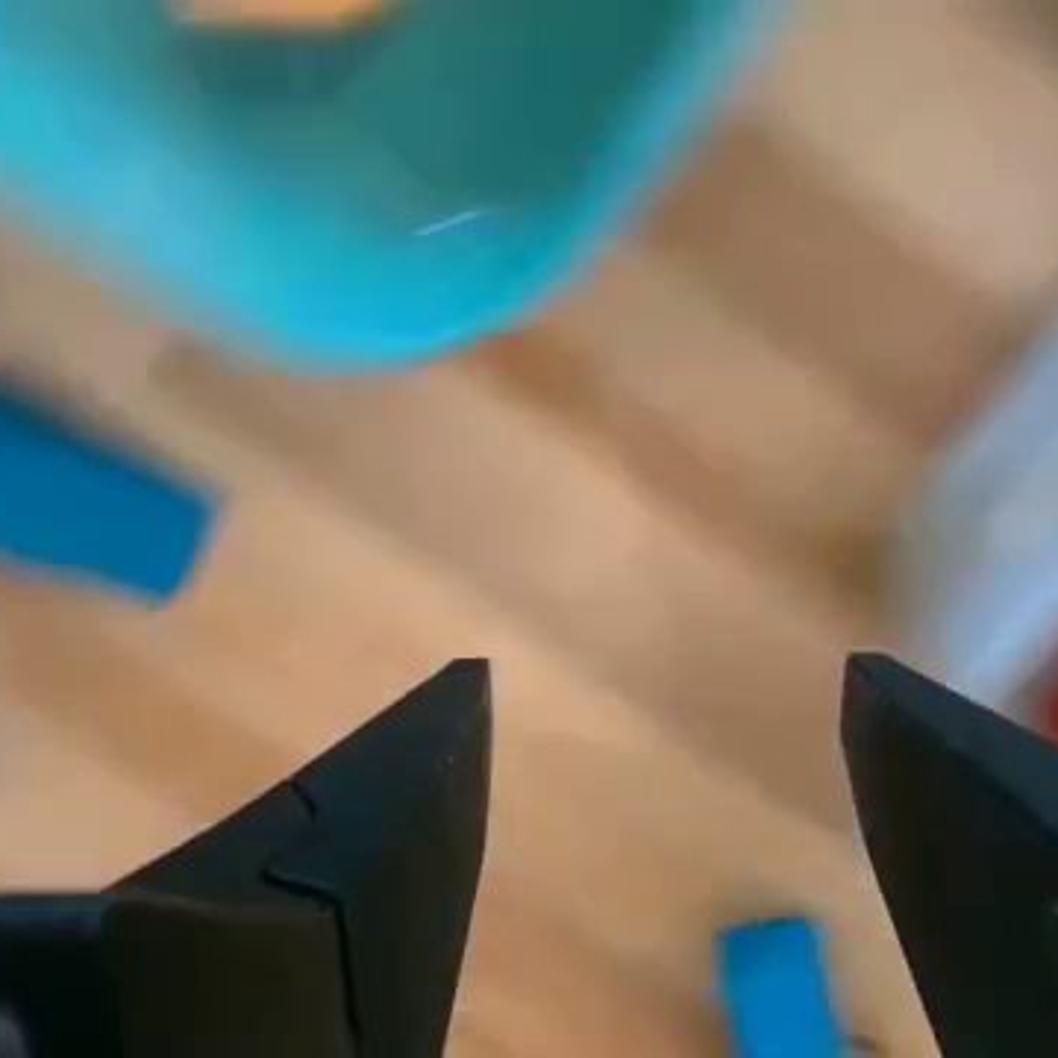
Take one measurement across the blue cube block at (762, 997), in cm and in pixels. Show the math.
True span: about 2.6 cm
Opposite edges: (725, 1007), (828, 982)
Span in pixels = sqrt((828 - 725)^2 + (1007 - 982)^2) = 106 px
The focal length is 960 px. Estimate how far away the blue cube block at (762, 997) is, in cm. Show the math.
Depth = focal length * true span / span in pixels = 960 * 2.6 / 106 = 23.5 cm
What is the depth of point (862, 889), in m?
0.244
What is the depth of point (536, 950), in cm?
25.2
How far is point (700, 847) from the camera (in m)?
0.242
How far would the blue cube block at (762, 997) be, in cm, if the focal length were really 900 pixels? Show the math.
Depth = focal length * true span / span in pixels = 900 * 2.6 / 106 = 22.1 cm
